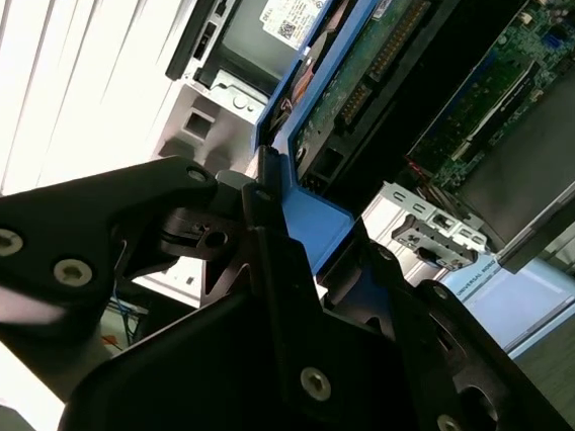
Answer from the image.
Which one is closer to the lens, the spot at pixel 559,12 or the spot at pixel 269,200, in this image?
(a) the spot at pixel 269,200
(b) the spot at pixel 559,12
a
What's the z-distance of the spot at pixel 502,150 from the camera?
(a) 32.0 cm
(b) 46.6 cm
b
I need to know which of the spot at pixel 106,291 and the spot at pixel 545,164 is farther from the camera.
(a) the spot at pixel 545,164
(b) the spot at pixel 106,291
a
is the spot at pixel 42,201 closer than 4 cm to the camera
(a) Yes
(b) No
b
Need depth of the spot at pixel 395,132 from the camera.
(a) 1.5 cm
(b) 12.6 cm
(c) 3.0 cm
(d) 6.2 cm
b
